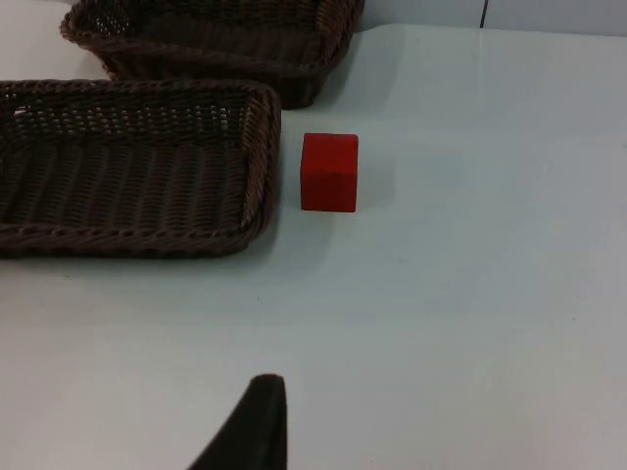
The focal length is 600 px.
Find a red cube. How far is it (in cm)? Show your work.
Pixel: (329, 172)
Endpoints: (327, 210), (330, 133)
Span in pixels = √((330 - 327)² + (210 - 133)²) = 77 px
True span ≈ 6.6 cm
Distance = focal length · true span / span in pixels = 600 · 6.6 / 77 = 51.4 cm
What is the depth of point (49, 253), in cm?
48.6
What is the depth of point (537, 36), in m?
0.70
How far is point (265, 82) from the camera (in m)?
0.58
